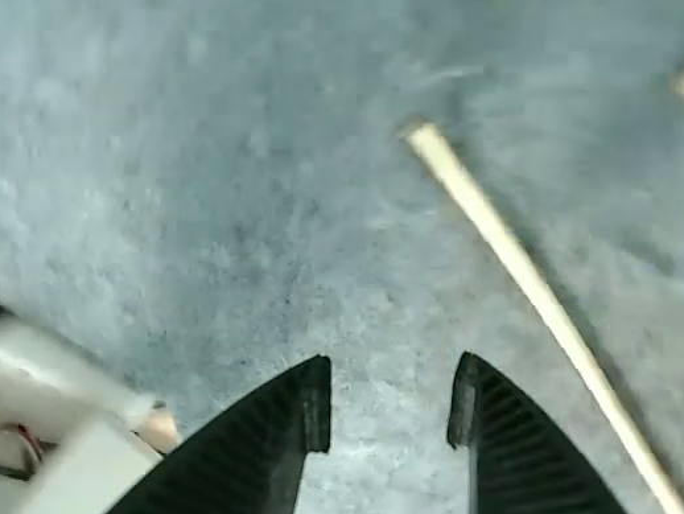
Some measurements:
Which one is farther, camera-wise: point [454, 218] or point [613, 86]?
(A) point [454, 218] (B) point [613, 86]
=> (A) point [454, 218]
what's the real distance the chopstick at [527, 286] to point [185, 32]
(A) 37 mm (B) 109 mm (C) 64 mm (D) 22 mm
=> (B) 109 mm
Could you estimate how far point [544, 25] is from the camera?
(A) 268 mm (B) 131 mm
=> (B) 131 mm
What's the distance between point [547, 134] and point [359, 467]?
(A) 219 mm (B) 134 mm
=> (B) 134 mm
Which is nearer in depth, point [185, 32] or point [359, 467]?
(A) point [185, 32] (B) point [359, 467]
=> (A) point [185, 32]
